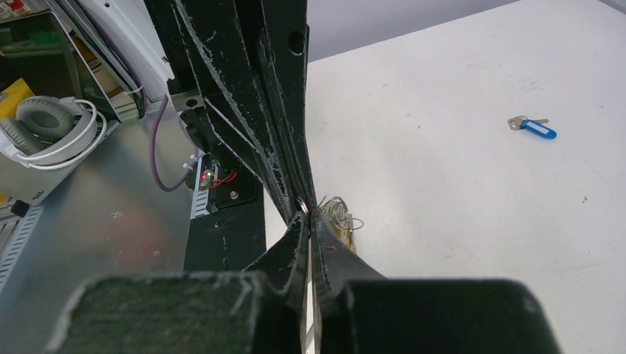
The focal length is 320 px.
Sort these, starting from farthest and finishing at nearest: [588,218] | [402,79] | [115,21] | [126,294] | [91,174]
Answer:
[91,174]
[402,79]
[115,21]
[588,218]
[126,294]

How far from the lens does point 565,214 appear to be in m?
0.379

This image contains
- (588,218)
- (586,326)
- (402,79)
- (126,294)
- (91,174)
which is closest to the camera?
(126,294)

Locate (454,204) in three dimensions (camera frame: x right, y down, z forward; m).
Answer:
(0.187, 0.033, 0.422)

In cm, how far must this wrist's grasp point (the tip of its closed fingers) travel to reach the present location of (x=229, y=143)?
6.6

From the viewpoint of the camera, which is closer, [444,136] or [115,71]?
[444,136]

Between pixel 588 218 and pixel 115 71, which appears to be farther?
pixel 115 71

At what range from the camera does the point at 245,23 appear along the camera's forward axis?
0.129 metres

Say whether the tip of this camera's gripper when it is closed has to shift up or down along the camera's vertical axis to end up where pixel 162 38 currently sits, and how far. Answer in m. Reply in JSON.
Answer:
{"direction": "up", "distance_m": 0.082}

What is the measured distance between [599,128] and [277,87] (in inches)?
20.25

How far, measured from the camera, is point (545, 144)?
445 millimetres

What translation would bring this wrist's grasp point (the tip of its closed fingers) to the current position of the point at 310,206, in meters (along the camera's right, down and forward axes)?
(0.000, -0.005, 0.003)

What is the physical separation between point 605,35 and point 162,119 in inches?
34.63

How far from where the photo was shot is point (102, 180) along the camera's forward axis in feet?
2.101

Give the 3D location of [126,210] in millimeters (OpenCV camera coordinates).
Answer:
(-336, 55, 569)

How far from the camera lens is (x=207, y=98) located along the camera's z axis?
165 millimetres

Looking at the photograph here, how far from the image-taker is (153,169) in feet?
1.972

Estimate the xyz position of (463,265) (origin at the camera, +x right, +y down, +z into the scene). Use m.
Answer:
(0.175, 0.100, 0.371)

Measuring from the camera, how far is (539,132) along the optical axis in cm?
45.2

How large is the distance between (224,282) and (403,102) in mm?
584

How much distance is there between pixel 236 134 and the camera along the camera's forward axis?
18.0 cm

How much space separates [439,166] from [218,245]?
1.139 feet

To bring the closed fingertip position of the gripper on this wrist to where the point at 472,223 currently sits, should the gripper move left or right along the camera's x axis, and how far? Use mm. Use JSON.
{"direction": "right", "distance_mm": 202}

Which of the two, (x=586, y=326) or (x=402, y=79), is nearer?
(x=586, y=326)

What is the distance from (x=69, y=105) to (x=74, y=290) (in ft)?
1.519

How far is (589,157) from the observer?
0.417 metres

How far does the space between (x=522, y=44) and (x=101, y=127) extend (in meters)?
0.886
